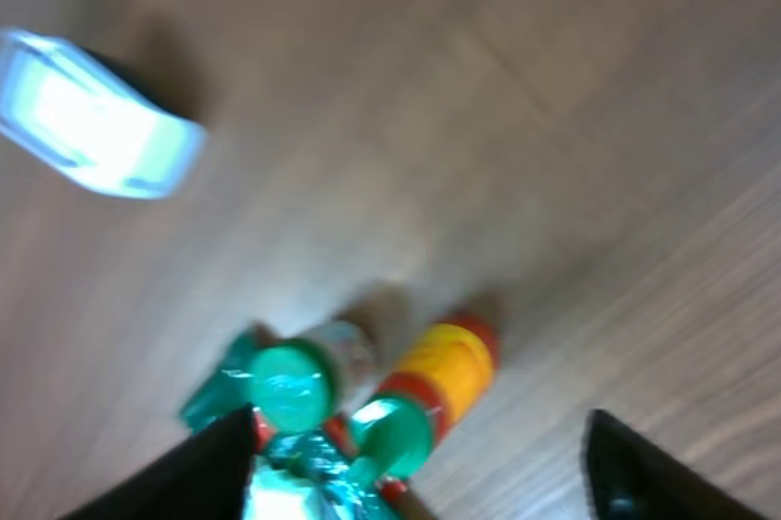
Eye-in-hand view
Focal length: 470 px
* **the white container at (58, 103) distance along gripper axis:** 32 cm
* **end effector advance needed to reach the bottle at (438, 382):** 14 cm
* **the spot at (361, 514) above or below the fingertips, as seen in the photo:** below
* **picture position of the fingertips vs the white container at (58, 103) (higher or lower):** lower
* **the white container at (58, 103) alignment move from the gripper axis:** left 30 cm; up 3 cm
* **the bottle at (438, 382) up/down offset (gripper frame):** down 10 cm
